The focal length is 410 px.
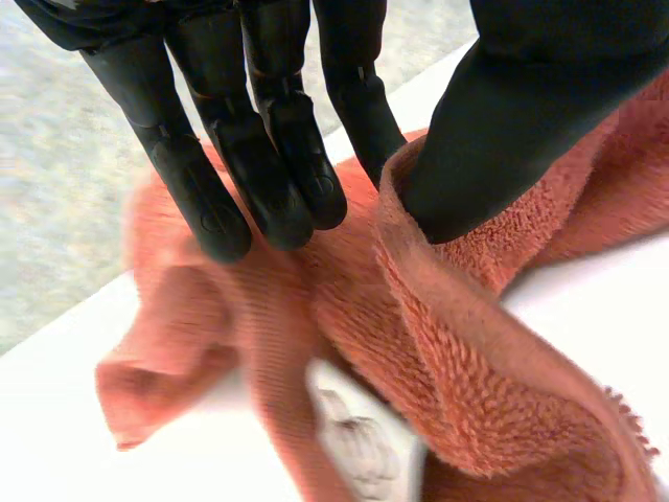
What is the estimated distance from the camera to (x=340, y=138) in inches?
24.34

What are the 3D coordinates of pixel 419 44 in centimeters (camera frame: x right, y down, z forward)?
(14.9, -37.2, 72.3)

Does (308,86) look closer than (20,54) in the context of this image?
No

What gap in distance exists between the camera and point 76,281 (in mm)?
593

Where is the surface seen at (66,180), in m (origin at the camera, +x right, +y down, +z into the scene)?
(-0.371, -0.102, 0.560)

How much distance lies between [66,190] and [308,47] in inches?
16.38

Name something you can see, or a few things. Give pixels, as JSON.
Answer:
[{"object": "towel", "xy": [450, 357]}]

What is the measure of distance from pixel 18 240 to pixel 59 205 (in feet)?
0.227

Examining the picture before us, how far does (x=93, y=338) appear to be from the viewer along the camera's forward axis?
0.398 metres

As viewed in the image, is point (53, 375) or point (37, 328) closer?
point (53, 375)

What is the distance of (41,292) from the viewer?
1.896 ft

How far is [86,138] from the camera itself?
0.559 m

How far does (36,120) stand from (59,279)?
21.8 cm

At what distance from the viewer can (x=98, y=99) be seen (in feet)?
1.820

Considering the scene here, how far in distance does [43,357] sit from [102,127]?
0.312 meters

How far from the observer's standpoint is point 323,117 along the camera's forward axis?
26.91 inches

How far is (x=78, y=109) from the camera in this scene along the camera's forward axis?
54.8cm
